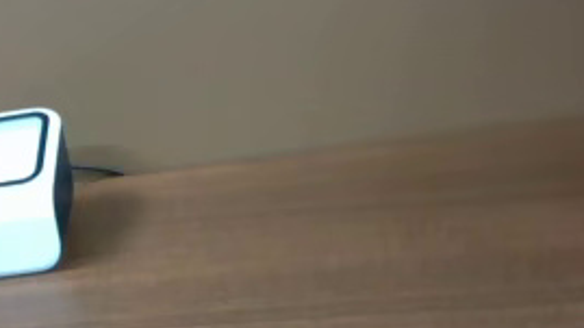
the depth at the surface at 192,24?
About 22.8in.
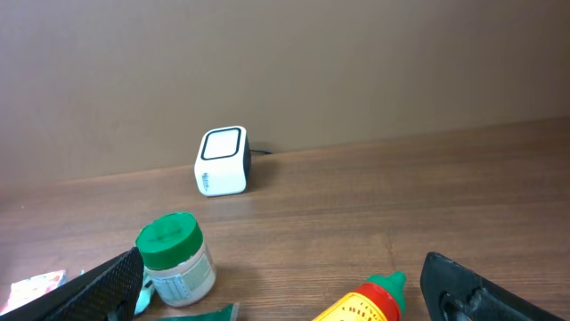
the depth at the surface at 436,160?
About 19.5in.
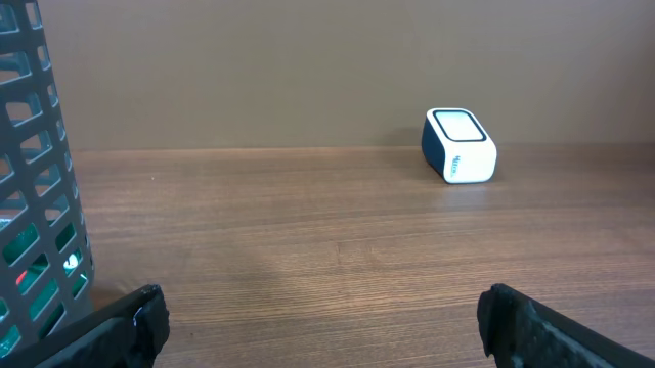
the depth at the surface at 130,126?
About 22.6in.
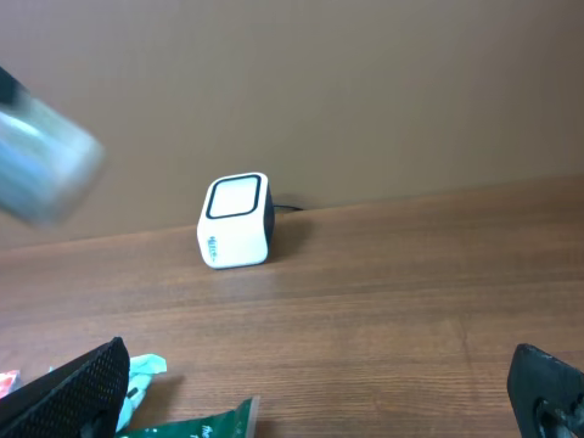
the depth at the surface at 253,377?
About 13.6in.
